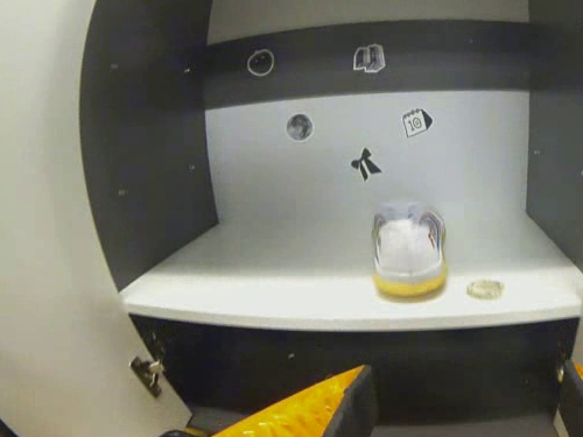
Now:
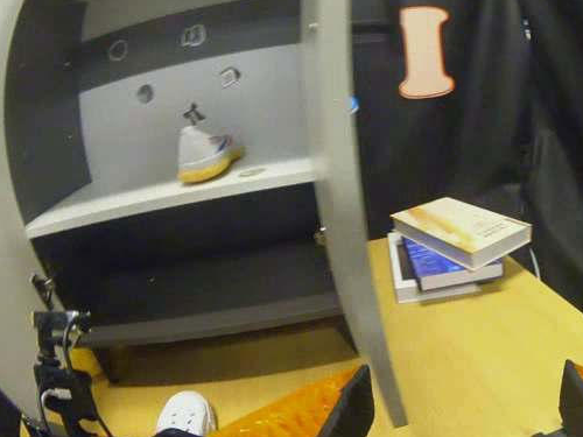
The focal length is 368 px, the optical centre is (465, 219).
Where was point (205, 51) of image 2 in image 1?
[385, 83]
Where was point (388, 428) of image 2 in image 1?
out of view
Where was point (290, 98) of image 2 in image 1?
[507, 168]
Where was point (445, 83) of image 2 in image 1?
out of view
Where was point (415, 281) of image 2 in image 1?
out of view
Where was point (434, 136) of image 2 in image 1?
out of view
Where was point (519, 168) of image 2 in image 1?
out of view
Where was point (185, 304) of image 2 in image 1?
hidden
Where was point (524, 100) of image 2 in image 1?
out of view
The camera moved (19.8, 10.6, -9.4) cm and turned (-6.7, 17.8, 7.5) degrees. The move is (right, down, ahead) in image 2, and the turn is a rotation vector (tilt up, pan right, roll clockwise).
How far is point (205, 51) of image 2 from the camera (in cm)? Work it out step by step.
Same point in image 1: (385, 83)
Lens distortion: too large to triangulate
Depth by eye: about 48.9 cm
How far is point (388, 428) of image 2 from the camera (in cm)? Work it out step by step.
Same point in image 1: out of view, so can't triangulate
Depth by eye: about 38.0 cm
